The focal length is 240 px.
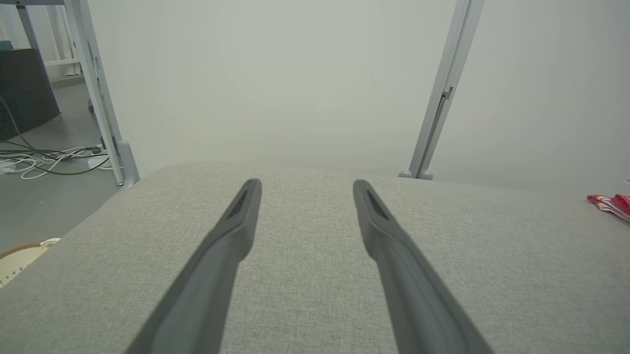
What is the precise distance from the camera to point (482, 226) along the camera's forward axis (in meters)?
0.338

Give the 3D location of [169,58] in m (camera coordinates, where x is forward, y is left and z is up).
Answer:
(0.686, 0.419, 0.320)

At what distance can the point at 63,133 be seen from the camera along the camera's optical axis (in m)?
1.451

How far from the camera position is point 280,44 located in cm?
64.2

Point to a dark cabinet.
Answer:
(22,88)

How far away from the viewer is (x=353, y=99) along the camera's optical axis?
69.0 centimetres

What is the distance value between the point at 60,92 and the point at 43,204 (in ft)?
6.944

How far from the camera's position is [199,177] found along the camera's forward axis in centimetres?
43.4

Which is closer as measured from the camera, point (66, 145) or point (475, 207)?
point (475, 207)

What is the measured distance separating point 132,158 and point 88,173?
0.499 meters

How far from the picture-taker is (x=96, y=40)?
68.2cm

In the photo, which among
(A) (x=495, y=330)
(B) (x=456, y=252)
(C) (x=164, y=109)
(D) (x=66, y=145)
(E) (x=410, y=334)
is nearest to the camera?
(E) (x=410, y=334)

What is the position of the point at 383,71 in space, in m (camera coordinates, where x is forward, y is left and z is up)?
(0.649, -0.185, 0.264)

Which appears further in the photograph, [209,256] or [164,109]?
[164,109]

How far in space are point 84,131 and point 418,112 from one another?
1.938 meters

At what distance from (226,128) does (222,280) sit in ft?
2.521

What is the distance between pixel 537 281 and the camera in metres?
0.258

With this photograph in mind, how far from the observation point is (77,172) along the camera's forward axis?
1130 mm
